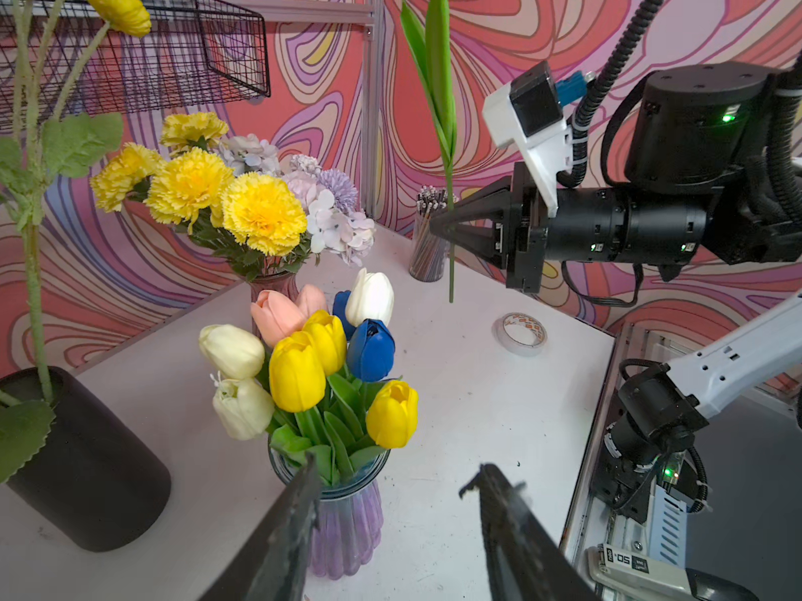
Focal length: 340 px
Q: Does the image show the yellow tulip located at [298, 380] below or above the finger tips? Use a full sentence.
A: In the image, the yellow tulip located at [298, 380] is above the finger tips.
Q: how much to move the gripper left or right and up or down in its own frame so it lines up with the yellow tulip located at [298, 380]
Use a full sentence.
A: Aligning the claw with the yellow tulip located at [298, 380] in the gripper's frame takes 5.7 cm to the left and 4.3 cm down.
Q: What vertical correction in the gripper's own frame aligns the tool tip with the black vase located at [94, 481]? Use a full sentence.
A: The TCP, moving up or down in the gripper's frame to center on the black vase located at [94, 481], needs to go 20.7 cm down.
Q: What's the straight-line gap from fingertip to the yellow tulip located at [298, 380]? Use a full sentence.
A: The yellow tulip located at [298, 380] lies roughly 11.7 cm from the fingertips.
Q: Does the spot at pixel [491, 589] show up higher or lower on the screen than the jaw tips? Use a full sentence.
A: The spot at pixel [491, 589] is lower in the camera image.
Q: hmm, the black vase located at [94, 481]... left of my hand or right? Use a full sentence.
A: The lateral correction needed for the black vase located at [94, 481] is to the left.
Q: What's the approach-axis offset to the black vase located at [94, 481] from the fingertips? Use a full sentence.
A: Measured along the approach axis, the fingertips are short of the black vase located at [94, 481] by 15.0 cm.
